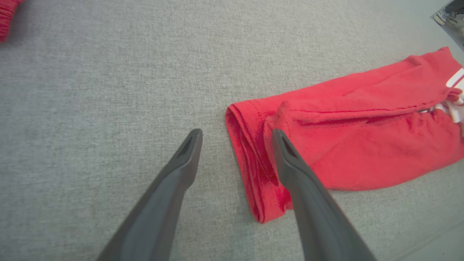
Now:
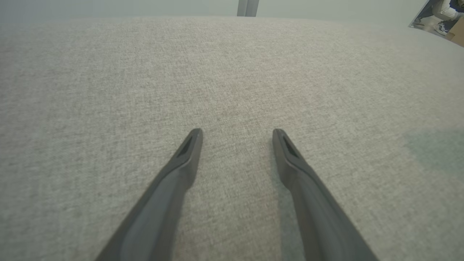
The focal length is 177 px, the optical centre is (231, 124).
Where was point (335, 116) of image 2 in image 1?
[300, 40]
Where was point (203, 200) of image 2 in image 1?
[213, 51]
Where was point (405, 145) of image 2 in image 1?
[335, 67]
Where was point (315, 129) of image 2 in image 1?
[284, 42]
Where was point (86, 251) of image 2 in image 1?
[158, 53]
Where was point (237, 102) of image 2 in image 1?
[242, 15]
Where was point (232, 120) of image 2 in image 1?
[236, 23]
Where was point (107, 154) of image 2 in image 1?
[166, 19]
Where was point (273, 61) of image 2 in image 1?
out of view
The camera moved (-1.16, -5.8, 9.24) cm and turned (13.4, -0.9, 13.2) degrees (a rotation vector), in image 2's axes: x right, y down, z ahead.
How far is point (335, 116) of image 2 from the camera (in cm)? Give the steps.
Match in image 1: (300, 40)
Lens distortion: small
Without the rotation = (300, 40) rotated by (-13.4, 0.9, -13.2) degrees = (282, 73)
Disparity in x = 282 − 335 = -53 px
Pixels from centre = 282 − 231 = 51 px
Depth = (focal length × move right − pixels from centre × move ahead) ÷ disparity = (177 × (-1.16) − 51 × 9.24) ÷ (-53) = (-205.32 − 471.24) ÷ (-53) = -676.56 ÷ (-53) = 12.8 cm
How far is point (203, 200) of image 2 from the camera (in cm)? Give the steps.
Match in image 1: (213, 51)
Lens distortion: small
Without the rotation = (213, 51) rotated by (-13.4, 0.9, -13.2) degrees = (206, 101)
Disparity in y = 101 − 200 = -99 px
Pixels from centre = 101 − 124 = -23 px
Depth = (focal length × move down − pixels from centre × move ahead) ÷ disparity = (177 × (-5.8) − (-23) × 9.24) ÷ (-99) = (-1026.6 − (-212.52)) ÷ (-99) = -814.08 ÷ (-99) = 8.2 cm
